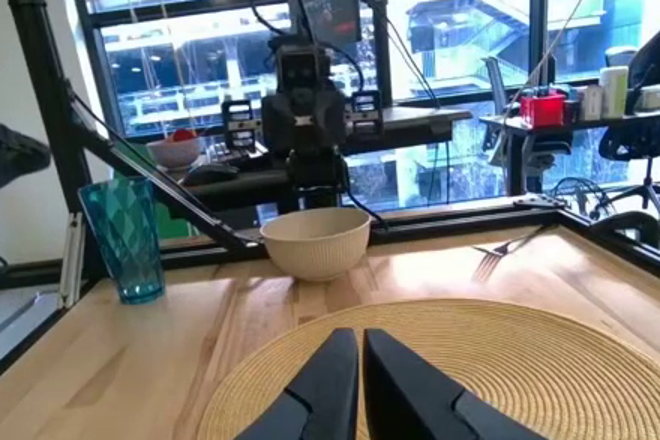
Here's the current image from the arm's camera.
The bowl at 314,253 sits 24.0 inches from the camera.
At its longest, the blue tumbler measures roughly 6.4 inches.
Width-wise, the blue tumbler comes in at 2.8 inches.
